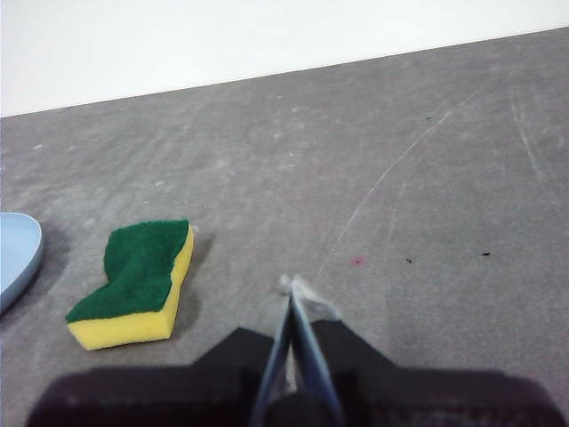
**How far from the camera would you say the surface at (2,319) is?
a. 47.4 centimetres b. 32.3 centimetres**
b. 32.3 centimetres

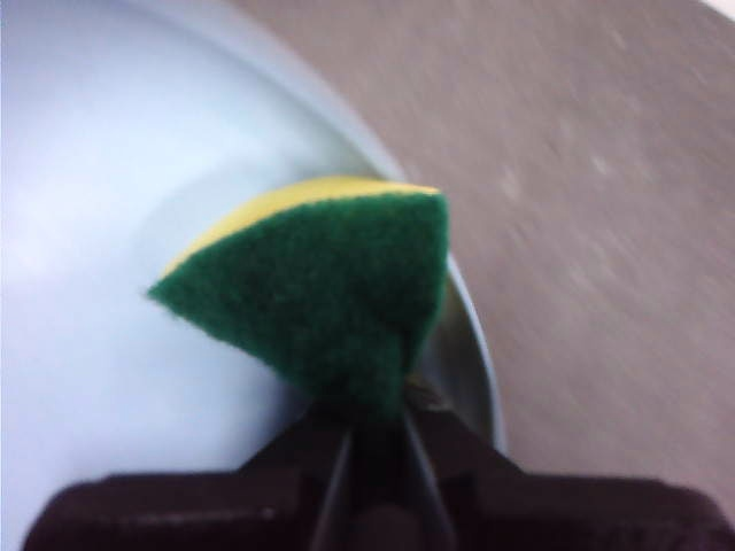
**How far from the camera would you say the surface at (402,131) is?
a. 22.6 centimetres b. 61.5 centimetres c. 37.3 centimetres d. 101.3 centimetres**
c. 37.3 centimetres

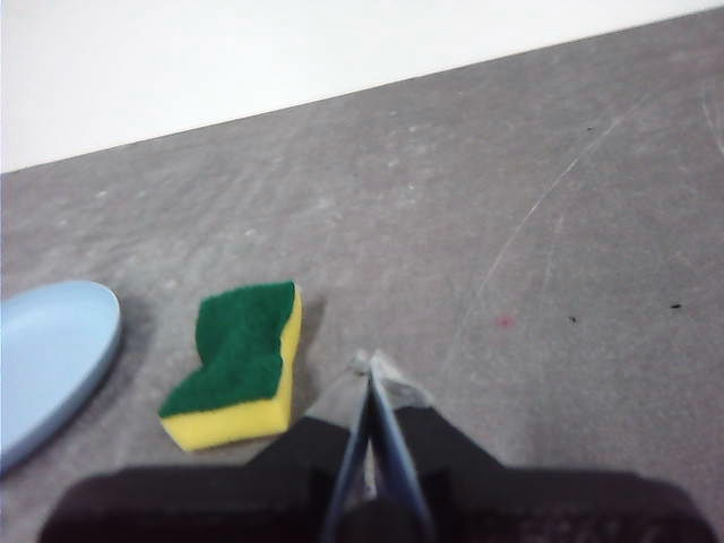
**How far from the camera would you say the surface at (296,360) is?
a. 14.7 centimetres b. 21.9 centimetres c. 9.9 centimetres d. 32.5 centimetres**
d. 32.5 centimetres

